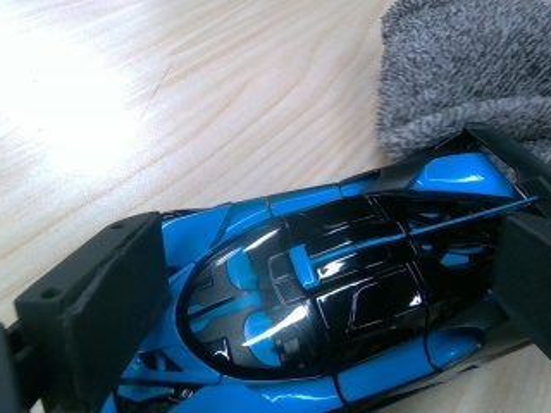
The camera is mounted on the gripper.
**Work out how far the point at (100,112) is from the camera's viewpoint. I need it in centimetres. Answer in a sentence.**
Seen from the camera, the point at (100,112) lies at a depth of 17.4 cm.

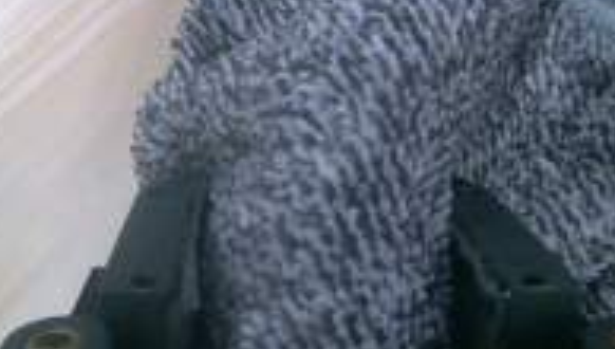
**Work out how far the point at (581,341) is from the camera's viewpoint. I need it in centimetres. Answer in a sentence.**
Seen from the camera, the point at (581,341) lies at a depth of 7.1 cm.

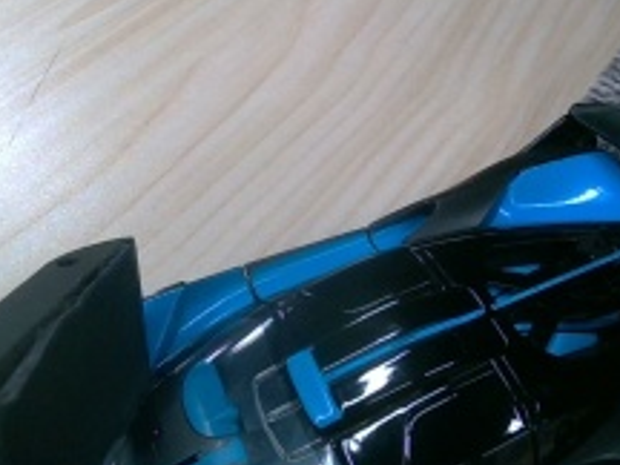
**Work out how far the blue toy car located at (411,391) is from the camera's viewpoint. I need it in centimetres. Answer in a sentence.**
Seen from the camera, the blue toy car located at (411,391) lies at a depth of 8.6 cm.

